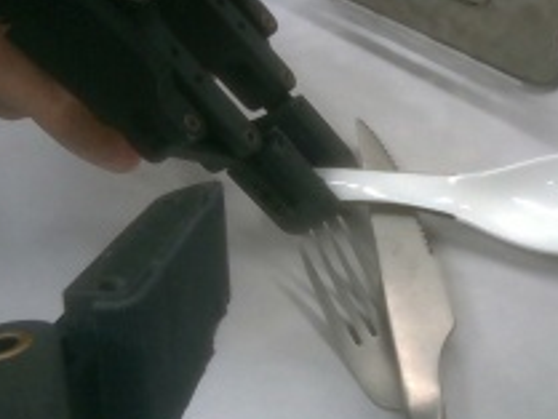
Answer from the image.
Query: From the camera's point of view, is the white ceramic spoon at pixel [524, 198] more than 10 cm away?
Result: Yep.
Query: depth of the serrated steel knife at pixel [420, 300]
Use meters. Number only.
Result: 0.181
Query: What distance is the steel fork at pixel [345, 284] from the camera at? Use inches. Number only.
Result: 8.0
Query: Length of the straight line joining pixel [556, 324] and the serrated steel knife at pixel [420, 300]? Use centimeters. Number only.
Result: 4.5
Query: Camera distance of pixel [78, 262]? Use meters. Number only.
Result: 0.240
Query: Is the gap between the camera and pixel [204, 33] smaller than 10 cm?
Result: Nope.
